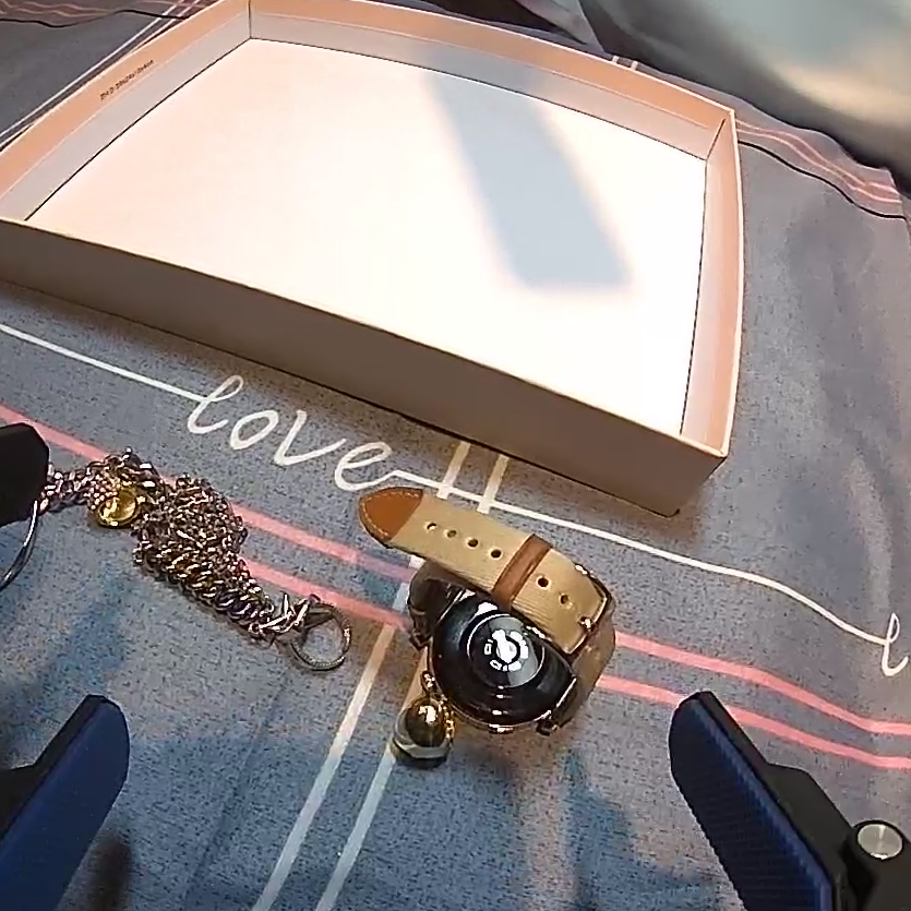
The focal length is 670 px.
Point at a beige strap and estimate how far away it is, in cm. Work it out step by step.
Pixel: (518, 571)
Edges: (465, 581), (501, 522)
Size in the image = √((501 − 465)² + (581 − 522)²) = 69 px
Actual size ≈ 1.5 cm
Distance = focal length × actual size ÷ size in the image = 670 × 1.5 ÷ 69 = 14.6 cm
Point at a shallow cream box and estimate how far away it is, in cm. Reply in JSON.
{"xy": [477, 230], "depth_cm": 25.6}
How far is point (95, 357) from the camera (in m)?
0.212
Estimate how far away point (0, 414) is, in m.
0.200
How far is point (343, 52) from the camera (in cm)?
33.1
